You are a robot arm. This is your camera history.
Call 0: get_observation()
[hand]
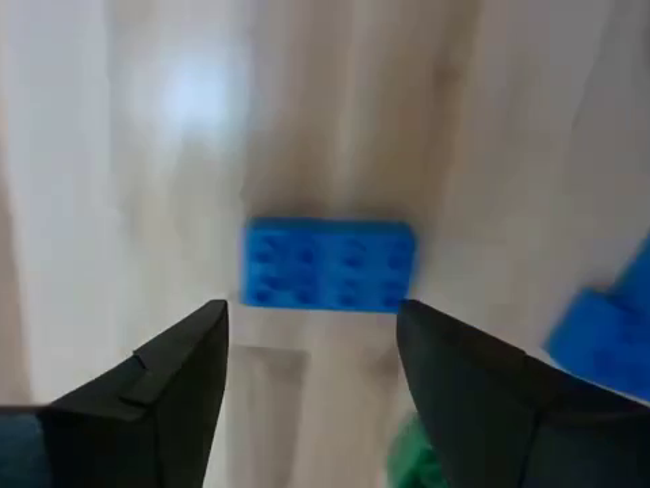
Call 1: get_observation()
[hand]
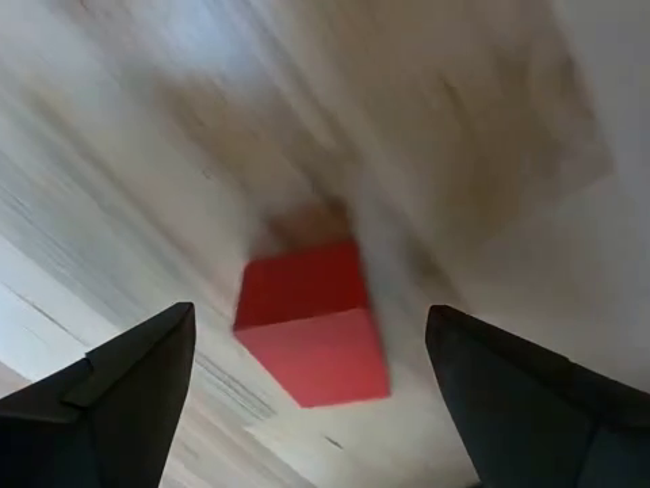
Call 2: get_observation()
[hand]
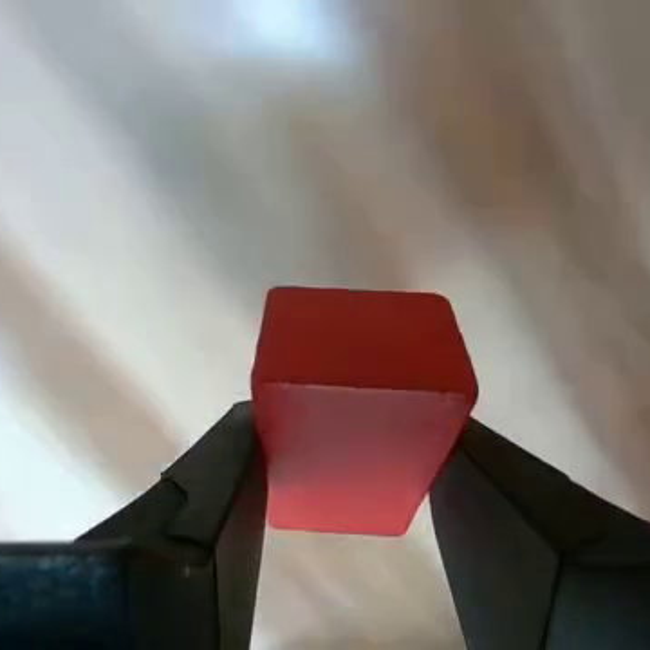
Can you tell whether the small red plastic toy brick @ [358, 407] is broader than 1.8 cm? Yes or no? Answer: yes
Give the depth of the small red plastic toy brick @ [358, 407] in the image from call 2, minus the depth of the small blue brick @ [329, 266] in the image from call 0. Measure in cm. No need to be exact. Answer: -9 cm
